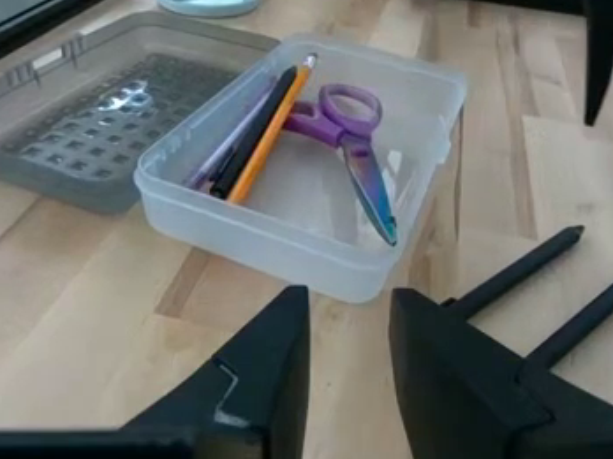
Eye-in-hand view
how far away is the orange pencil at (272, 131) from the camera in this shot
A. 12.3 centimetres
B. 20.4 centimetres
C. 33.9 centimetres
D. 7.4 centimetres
C. 33.9 centimetres
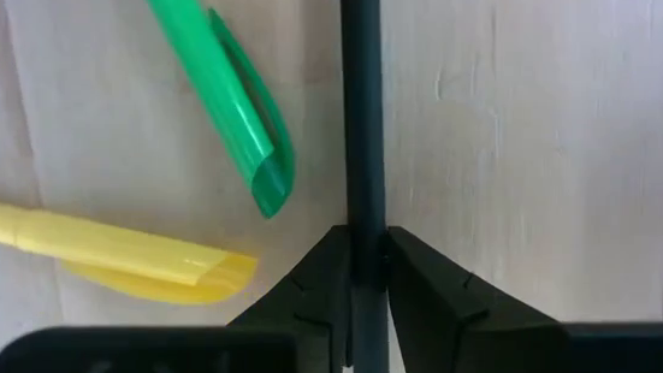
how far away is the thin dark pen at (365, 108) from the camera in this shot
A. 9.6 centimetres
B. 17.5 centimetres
A. 9.6 centimetres
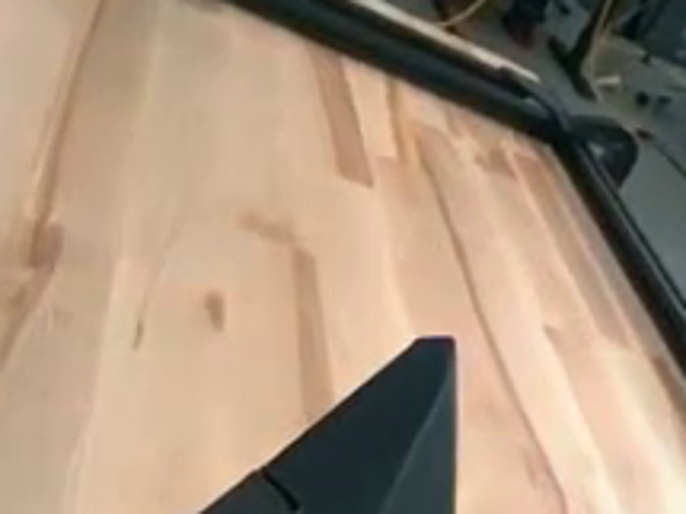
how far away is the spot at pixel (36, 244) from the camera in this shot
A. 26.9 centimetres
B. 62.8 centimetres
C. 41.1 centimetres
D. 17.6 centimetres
C. 41.1 centimetres
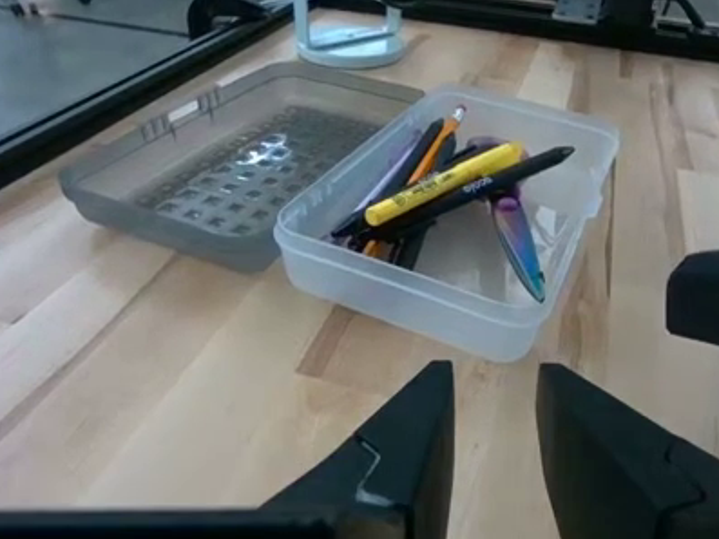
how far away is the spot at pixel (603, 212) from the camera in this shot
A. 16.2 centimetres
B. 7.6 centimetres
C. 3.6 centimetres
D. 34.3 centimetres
D. 34.3 centimetres
